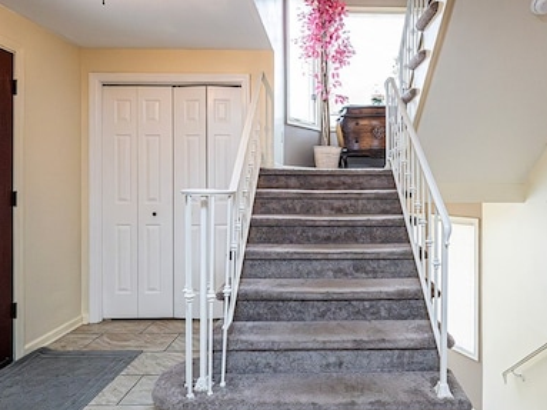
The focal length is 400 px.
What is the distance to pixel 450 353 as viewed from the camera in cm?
461

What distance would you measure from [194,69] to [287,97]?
52.0 inches

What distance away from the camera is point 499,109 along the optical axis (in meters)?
2.56

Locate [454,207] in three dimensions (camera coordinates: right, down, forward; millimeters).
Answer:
(2075, 32, 4316)

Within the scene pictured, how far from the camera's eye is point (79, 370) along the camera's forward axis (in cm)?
271

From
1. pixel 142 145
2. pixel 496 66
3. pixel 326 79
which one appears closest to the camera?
pixel 496 66

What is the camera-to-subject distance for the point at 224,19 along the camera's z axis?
2.74 meters

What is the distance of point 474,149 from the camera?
9.61 ft

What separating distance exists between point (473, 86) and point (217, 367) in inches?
89.0

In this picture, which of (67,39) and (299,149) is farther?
(299,149)

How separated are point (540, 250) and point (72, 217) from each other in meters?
3.77

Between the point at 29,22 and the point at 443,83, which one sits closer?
the point at 443,83

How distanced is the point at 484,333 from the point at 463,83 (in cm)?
283

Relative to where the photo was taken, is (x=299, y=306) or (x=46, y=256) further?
(x=46, y=256)

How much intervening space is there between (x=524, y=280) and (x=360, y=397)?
2.26m

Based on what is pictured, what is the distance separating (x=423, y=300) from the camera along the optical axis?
87.7 inches

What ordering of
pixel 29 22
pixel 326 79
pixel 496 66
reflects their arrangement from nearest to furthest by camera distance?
pixel 496 66 → pixel 29 22 → pixel 326 79

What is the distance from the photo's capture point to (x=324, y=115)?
4260mm

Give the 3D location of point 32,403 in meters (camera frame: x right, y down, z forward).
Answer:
(-1.23, 1.03, 2.37)

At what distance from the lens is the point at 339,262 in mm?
2516

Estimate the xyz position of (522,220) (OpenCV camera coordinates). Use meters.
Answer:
(2.15, 0.14, 3.20)

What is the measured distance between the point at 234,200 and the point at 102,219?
74.8 inches

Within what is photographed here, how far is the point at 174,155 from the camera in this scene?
3.51 metres
